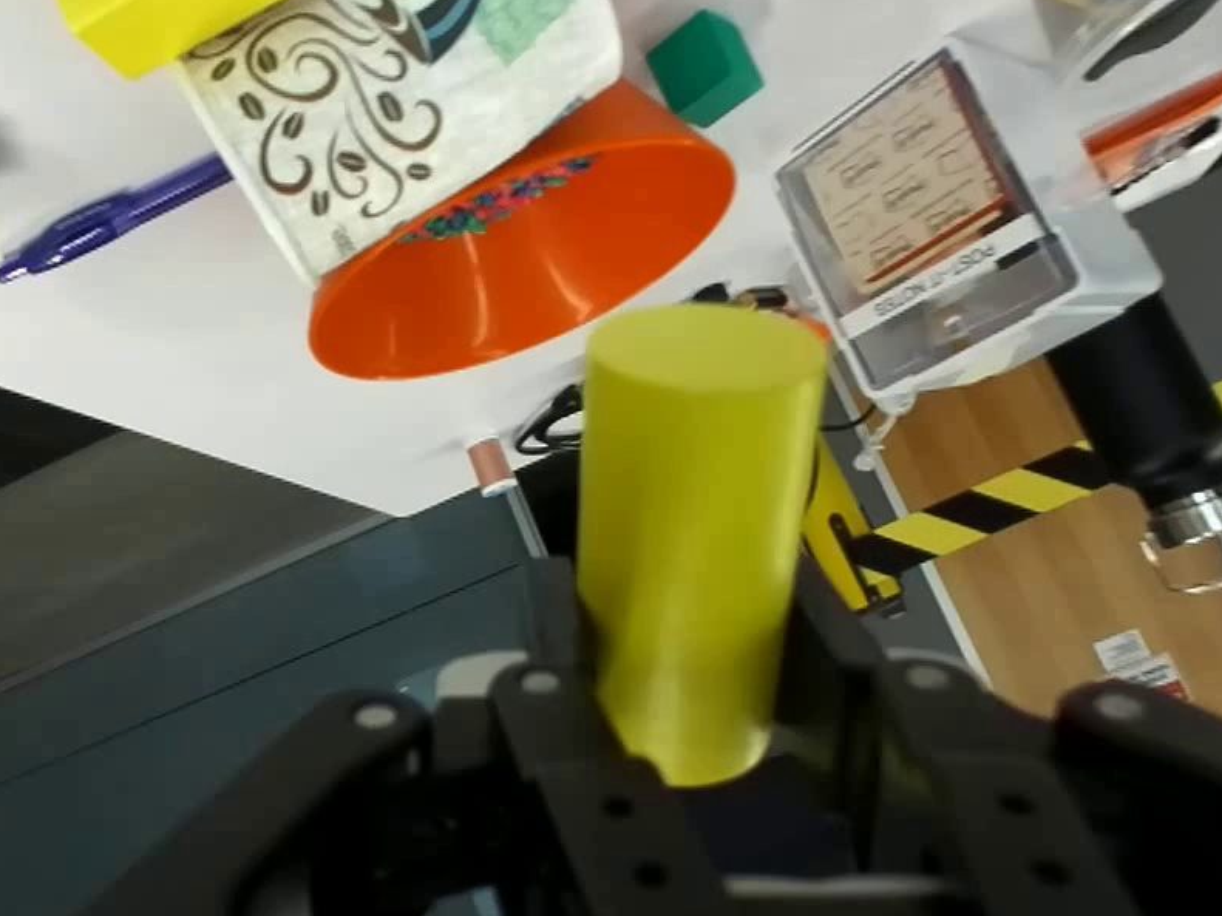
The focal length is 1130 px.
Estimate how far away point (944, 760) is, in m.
0.106
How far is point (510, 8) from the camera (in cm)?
31.2
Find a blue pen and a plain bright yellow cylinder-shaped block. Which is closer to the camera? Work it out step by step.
Blue pen: at (122, 212), depth ≈ 40.0 cm
Plain bright yellow cylinder-shaped block: at (705, 374), depth ≈ 13.2 cm
Depths: 13.2 < 40.0
Answer: plain bright yellow cylinder-shaped block
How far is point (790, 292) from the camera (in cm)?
80.8
